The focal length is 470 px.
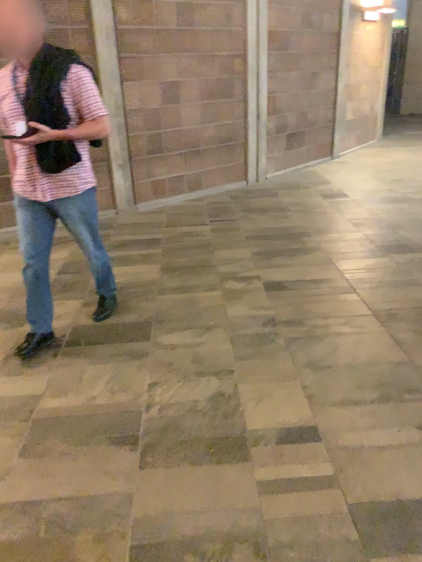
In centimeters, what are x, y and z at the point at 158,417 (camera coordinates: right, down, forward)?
(-23, 64, 210)

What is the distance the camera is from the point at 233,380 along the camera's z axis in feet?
7.65

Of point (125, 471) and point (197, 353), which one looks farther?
point (197, 353)

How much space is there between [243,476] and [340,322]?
4.31 feet

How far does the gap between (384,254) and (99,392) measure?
252 centimetres

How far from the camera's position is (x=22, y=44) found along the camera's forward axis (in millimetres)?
2207

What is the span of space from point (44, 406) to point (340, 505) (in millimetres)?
1374

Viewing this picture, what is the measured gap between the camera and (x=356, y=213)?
189 inches

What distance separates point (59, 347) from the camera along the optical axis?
2.68m

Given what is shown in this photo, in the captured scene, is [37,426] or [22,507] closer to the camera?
[22,507]

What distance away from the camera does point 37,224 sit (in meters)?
2.53

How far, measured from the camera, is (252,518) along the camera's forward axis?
161cm

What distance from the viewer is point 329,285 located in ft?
10.8

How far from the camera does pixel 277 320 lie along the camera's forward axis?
286 centimetres

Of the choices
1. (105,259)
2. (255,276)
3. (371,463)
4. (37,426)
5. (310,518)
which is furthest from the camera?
(255,276)

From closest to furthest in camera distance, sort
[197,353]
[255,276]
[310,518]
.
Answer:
[310,518], [197,353], [255,276]

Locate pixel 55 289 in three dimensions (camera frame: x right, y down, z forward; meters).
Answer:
(-1.10, 0.11, 3.30)

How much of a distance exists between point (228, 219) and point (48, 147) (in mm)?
2603

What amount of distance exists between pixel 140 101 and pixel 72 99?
2.82 meters

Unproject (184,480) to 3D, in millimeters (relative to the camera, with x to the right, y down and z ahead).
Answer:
(-97, 783, 1771)

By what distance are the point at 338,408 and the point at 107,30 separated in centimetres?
409

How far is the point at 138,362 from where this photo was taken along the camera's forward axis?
8.22 ft

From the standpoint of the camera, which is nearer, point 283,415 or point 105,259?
point 283,415
